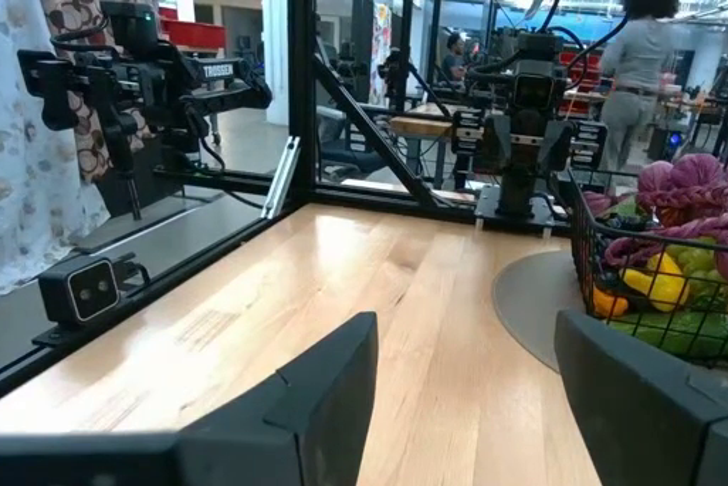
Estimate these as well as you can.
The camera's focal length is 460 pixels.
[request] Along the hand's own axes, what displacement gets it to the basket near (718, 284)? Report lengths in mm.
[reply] right 236, then down 108, then forward 267
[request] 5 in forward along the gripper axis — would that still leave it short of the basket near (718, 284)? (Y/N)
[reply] Y
